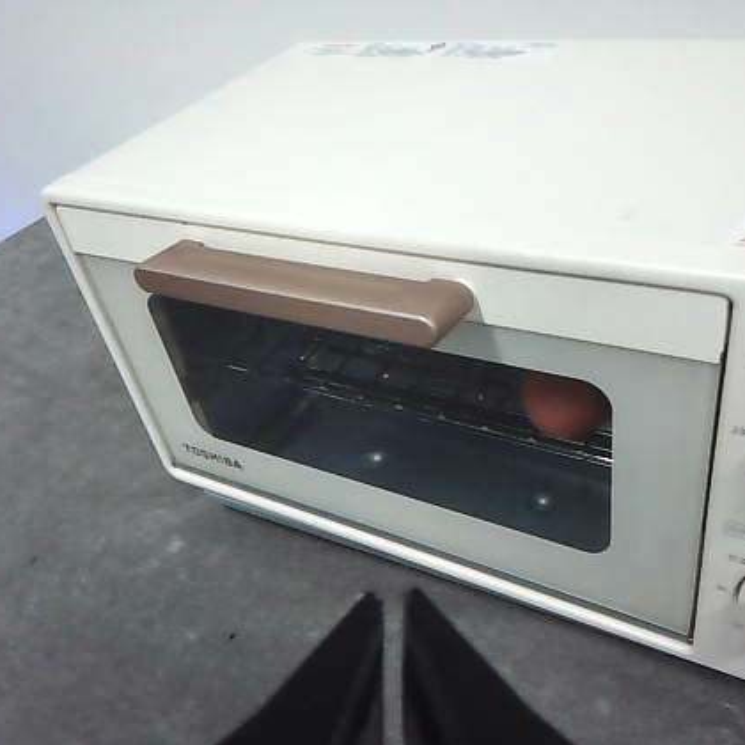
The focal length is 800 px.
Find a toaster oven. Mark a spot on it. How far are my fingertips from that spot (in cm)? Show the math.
Where the fingertips would meet: pixel (394, 615), depth ≈ 12.3 cm
Toaster oven: pixel (517, 213), depth ≈ 26.6 cm
Ahead = object depth - fingertip depth = 26.6 - 12.3 = 14.3 cm
Right of the fingertips ≈ 4.2 cm
Down from the fingertips ≈ -9.9 cm
Total distance = √(ahead² + right² + down²) = √(14.3² + 4.2² + (-9.9)²) = 17.9 cm
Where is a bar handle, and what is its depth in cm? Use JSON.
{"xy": [305, 293], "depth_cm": 27.2}
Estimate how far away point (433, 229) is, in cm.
26.8
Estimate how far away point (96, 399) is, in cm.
59.1
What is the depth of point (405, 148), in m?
0.325
